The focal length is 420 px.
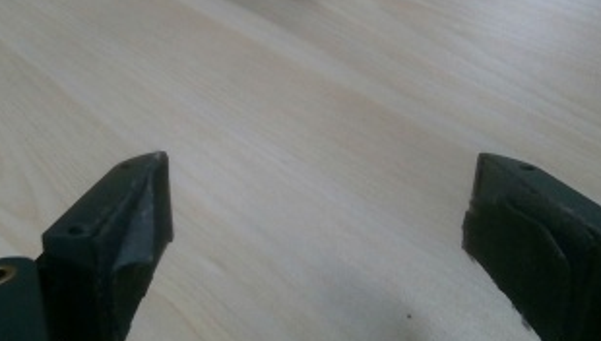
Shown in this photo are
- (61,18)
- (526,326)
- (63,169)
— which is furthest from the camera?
(61,18)

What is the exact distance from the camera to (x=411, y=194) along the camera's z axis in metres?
0.165

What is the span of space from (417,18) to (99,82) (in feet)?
0.541

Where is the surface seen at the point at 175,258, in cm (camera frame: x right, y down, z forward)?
(-4.6, 3.3, 15.6)

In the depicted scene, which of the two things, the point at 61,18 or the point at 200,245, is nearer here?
the point at 200,245

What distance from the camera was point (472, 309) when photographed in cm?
14.4

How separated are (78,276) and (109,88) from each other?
0.525 ft

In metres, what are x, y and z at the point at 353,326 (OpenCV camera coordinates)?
(0.017, 0.051, 0.142)

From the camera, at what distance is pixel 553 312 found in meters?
0.077

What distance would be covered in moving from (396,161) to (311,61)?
0.068 meters

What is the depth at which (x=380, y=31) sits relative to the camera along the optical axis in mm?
212

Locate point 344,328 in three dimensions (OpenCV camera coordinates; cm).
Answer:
(1.4, 5.2, 14.2)

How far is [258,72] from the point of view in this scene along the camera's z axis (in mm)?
202

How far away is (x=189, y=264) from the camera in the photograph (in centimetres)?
15.5

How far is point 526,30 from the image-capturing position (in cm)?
20.8

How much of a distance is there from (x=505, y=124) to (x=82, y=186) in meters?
0.180

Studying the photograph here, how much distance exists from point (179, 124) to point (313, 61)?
71mm

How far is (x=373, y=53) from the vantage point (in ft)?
0.672

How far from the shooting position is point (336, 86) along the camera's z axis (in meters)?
0.195

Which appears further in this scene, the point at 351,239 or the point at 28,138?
the point at 28,138

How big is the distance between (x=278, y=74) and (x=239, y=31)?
0.126 feet

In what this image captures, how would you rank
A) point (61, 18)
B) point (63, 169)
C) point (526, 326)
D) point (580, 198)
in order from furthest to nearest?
1. point (61, 18)
2. point (63, 169)
3. point (526, 326)
4. point (580, 198)

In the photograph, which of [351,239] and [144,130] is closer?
[351,239]
